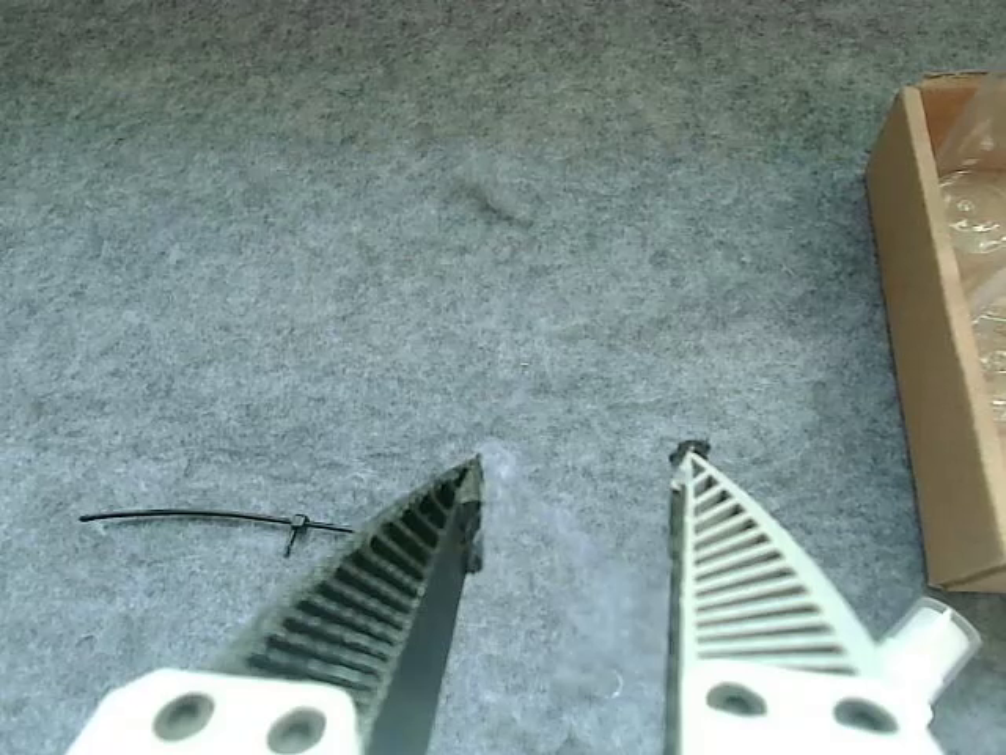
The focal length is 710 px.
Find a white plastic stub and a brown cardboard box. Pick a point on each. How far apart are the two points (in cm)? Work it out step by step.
White plastic stub: at (940, 639), depth ≈ 18.5 cm
Brown cardboard box: at (940, 346), depth ≈ 19.6 cm
Offset in the image plane ≈ 7.7 cm
Depth offset = 19.6 − 18.5 = 1.1 cm
Total distance = √(offset in the image plane² + depth offset²) = √(7.7² + 1.1²) = 7.8 cm
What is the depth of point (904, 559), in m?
0.207
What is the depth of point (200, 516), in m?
0.235
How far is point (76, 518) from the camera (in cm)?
23.9
